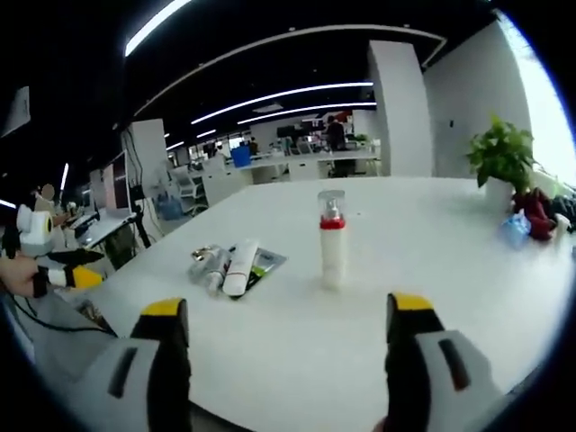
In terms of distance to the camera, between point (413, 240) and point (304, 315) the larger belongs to point (413, 240).
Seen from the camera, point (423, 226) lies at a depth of 43 cm.
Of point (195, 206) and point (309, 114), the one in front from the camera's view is point (195, 206).
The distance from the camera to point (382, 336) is 19 cm.
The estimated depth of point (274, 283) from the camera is 35 cm.
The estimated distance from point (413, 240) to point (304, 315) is 32 cm.
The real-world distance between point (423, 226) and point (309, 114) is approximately 567 cm.
